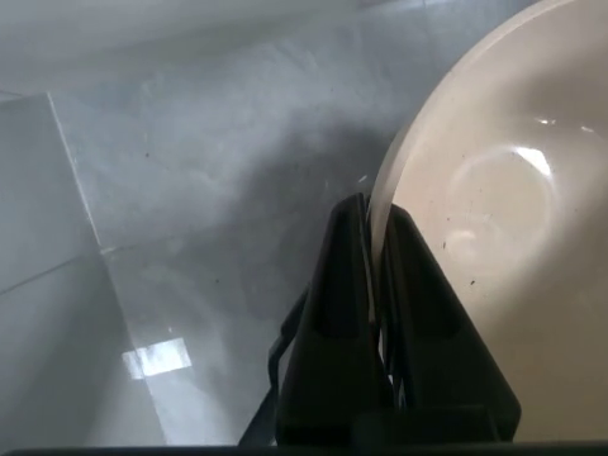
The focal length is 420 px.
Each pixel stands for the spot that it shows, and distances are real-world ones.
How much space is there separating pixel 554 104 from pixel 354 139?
481mm

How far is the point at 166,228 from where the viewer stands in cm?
65.3

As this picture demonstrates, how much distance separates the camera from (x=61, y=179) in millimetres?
609

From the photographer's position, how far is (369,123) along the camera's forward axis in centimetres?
61.5

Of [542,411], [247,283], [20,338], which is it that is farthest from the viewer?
[247,283]

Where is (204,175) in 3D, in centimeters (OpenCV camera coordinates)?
(-14.7, -7.9, 63.5)

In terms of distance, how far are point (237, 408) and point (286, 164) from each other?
16.88 inches

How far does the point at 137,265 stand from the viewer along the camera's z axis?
0.667m

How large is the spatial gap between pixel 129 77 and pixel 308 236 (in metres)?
0.344

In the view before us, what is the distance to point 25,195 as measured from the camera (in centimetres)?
53.7

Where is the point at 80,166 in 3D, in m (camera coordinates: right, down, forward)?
(-0.327, -0.090, 0.635)

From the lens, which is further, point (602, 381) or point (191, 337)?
point (191, 337)

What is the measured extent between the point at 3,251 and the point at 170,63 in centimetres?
31.9

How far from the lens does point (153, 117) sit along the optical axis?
2.034 feet

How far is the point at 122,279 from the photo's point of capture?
26.48 inches

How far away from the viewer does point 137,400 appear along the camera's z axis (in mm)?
681

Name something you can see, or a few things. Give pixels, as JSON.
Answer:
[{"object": "bowl", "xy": [569, 228]}]
